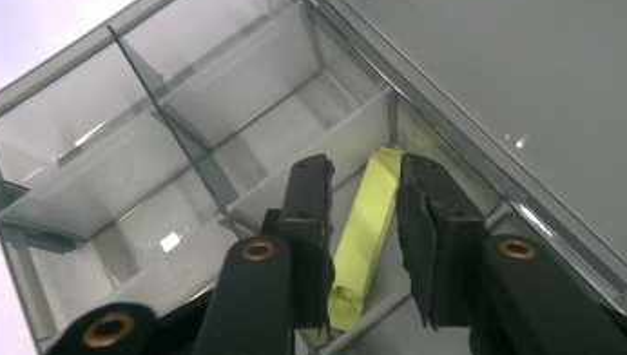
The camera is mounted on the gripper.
What's nearer the camera in this picture, the yellow-green strip at pixel <363, 252> or the point at <28, 22>? Answer: yellow-green strip at pixel <363, 252>
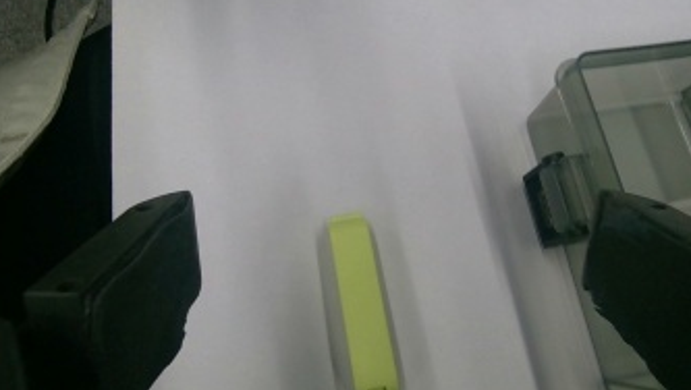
What's nearer the camera in this picture, the small yellow-green clip at pixel <364, 330> or the point at <453, 69>? Answer: small yellow-green clip at pixel <364, 330>
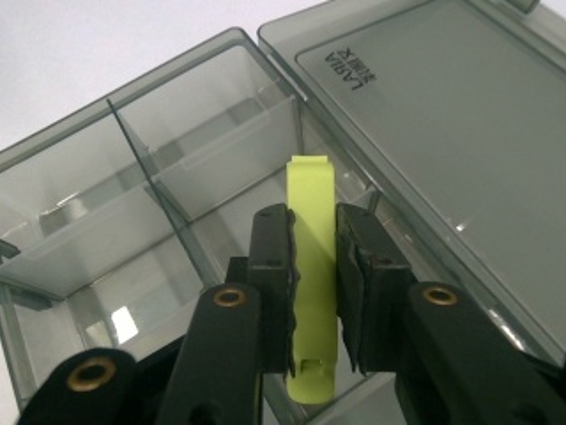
What's nearer the camera in this picture, the flat yellow-green clip at pixel <312, 266> or the lid at pixel <503, 167>? Answer: flat yellow-green clip
